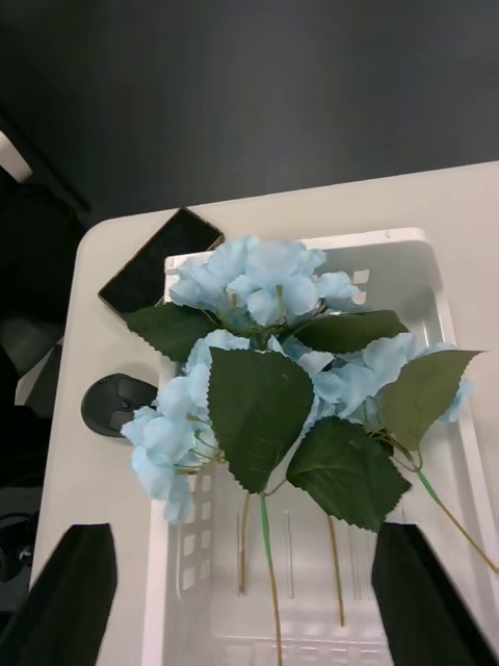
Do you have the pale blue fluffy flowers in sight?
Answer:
Yes.
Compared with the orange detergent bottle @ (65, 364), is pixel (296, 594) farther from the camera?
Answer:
I can't spot any orange detergent bottle.
